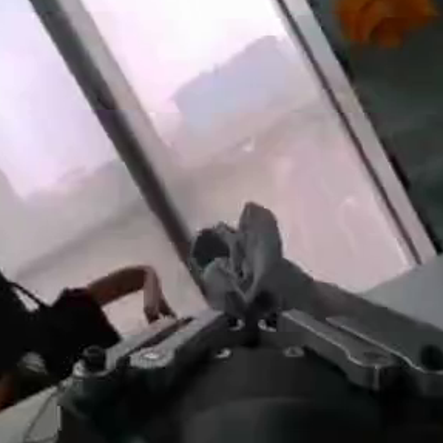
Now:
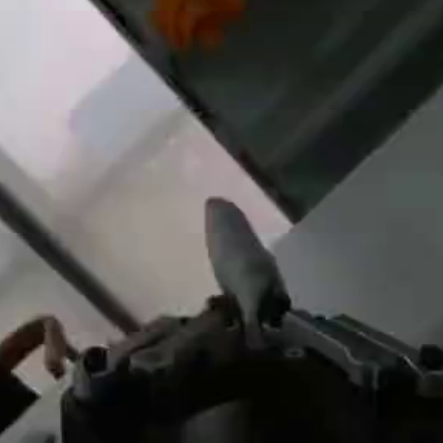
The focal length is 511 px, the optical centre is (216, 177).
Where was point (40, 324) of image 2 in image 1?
[142, 272]
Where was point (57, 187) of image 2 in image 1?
[181, 157]
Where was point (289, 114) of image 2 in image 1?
[440, 137]
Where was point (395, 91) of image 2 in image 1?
out of view
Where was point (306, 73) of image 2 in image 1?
out of view
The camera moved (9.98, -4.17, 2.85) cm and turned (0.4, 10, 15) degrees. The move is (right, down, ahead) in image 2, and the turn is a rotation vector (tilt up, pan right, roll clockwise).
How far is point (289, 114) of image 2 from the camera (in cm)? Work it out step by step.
In image 1: (440, 137)
Lens distortion: small
Without the rotation = (440, 137) rotated by (-0.4, -10, -15) degrees = (325, 100)
Shift in x = 325 - 289 = 36 px
Pixels from centre = 325 - 216 = 109 px
Depth = (focal length · move right - pixels from centre · move ahead) / shift = (511 · 9.98 - 109 · 2.85) / 36 = (5099.78 - 310.65) / 36 = 4789.13 / 36 = 133.0 cm
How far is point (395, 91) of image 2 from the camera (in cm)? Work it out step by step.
In image 1: out of view, so can't triangulate
Depth ≈ 150.8 cm
